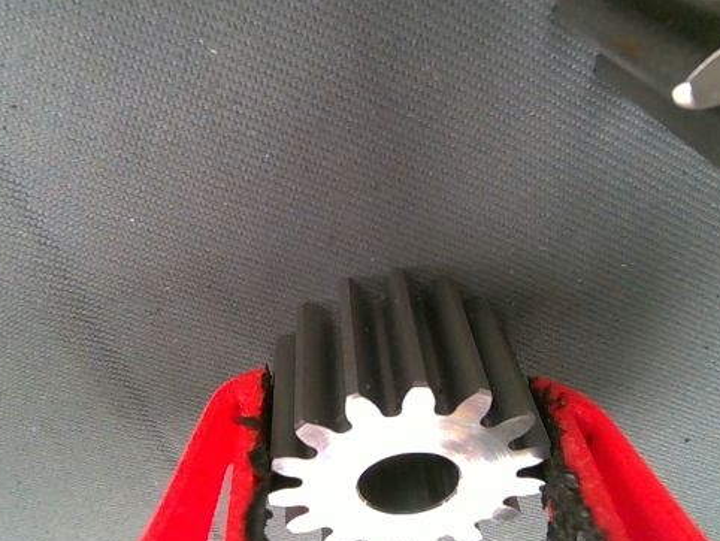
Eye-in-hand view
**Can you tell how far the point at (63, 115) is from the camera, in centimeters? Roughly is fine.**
8 centimeters

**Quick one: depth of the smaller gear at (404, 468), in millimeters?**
92 millimeters

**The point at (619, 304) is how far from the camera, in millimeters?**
105 millimeters

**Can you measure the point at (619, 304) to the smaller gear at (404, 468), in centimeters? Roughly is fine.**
5 centimeters

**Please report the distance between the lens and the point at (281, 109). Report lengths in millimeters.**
78 millimeters

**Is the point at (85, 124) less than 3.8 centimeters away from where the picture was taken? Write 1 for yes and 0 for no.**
0

